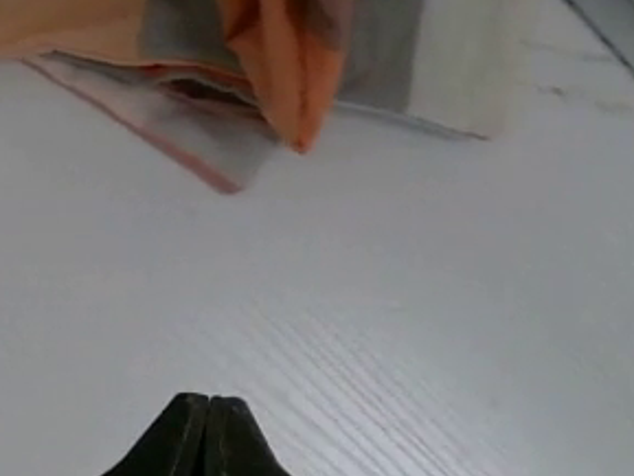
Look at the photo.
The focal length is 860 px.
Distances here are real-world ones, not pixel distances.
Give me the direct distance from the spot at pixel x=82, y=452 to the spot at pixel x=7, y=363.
I get 0.042 meters.
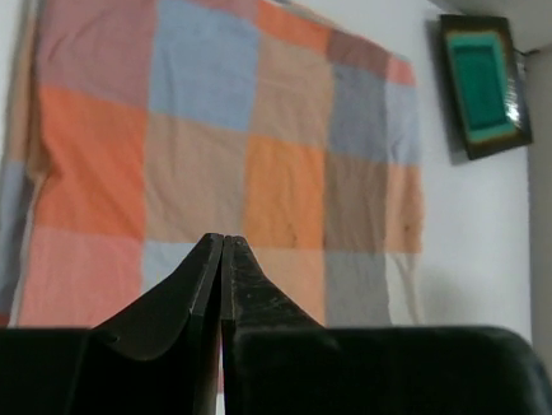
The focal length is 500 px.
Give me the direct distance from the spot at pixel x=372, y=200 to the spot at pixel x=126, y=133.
I get 0.294 meters.
